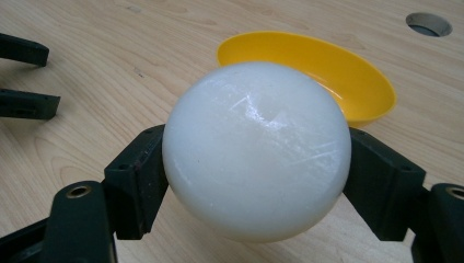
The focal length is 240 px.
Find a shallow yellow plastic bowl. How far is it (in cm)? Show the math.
Location: (358, 86)
Opposite edges: (236, 35), (391, 108)
Span in pixels = √((391 − 236)² + (108 − 35)²) = 171 px
Physical span ≈ 12.1 cm
Distance from the camera = focal length × physical span ÷ span in pixels = 240 × 12.1 ÷ 171 = 17.0 cm
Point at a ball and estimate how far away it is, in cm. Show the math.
Location: (256, 140)
Opposite edges: (181, 95), (332, 204)
Span in pixels = √((332 − 181)² + (204 − 95)²) = 186 px
Physical span ≈ 6.0 cm
Distance from the camera = focal length × physical span ÷ span in pixels = 240 × 6.0 ÷ 186 = 7.7 cm
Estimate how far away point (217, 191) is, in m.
0.069
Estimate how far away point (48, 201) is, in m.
0.176
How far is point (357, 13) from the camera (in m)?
0.301
